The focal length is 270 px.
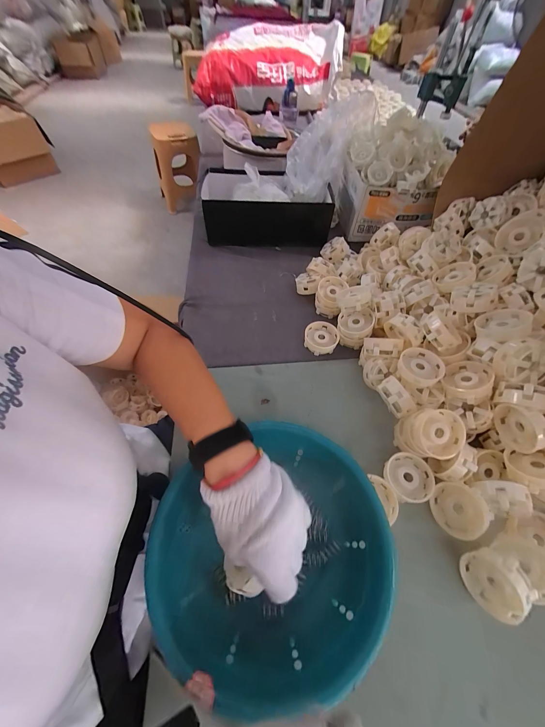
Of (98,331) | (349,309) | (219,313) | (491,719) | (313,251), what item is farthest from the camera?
(313,251)

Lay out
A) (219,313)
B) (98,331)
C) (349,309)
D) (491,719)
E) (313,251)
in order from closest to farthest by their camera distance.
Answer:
1. (98,331)
2. (491,719)
3. (349,309)
4. (219,313)
5. (313,251)

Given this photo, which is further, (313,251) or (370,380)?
(313,251)

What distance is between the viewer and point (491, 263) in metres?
0.505

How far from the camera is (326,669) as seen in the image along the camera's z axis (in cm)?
26.1

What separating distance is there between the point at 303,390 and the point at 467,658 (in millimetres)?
395

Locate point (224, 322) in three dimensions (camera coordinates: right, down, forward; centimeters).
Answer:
(-10.4, -8.8, 58.3)

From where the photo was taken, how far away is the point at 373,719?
30.1 centimetres

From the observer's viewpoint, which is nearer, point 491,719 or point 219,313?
point 491,719

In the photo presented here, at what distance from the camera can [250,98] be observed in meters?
1.554

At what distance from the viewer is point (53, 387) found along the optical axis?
22.0 cm

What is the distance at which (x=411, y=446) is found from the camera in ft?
1.370

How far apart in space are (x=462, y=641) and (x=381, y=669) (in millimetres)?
105

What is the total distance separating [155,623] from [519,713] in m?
0.406

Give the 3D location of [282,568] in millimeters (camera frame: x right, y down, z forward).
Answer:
(10, 189, 248)

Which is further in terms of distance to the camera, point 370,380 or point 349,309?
point 349,309

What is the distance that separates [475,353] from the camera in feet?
1.354

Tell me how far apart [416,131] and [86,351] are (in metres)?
0.844

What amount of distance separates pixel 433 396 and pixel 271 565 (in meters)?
0.344

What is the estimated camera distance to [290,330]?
57.7 cm

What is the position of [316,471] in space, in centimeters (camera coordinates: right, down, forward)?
(6.4, 15.7, 39.3)

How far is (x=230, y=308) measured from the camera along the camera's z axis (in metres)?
0.605

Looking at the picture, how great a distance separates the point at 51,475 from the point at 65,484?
0.041 ft
